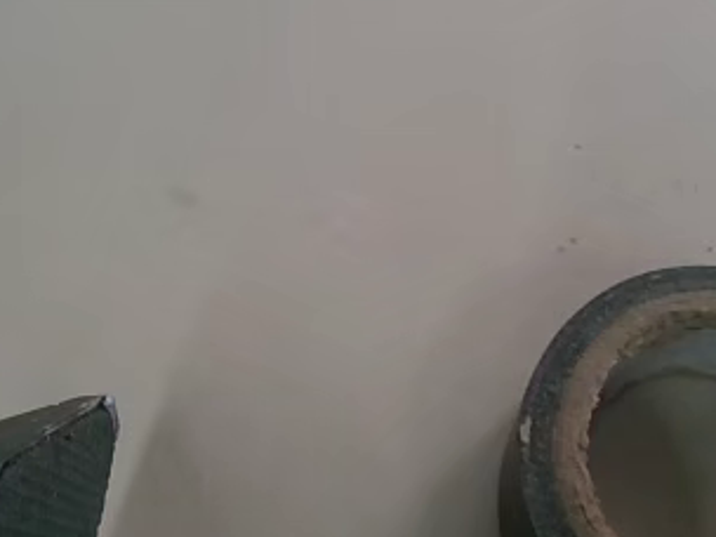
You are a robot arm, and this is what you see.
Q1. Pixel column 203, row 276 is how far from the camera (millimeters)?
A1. 129 millimeters, roughly.

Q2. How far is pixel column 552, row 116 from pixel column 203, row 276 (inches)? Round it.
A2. Looks like 2 inches.

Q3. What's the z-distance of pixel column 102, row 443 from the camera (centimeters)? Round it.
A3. 9 centimeters, roughly.

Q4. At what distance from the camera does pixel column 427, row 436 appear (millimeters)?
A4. About 114 millimeters from the camera.

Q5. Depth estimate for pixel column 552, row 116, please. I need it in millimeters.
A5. The camera is 147 millimeters from pixel column 552, row 116.

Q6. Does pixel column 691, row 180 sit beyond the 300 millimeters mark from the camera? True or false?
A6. false

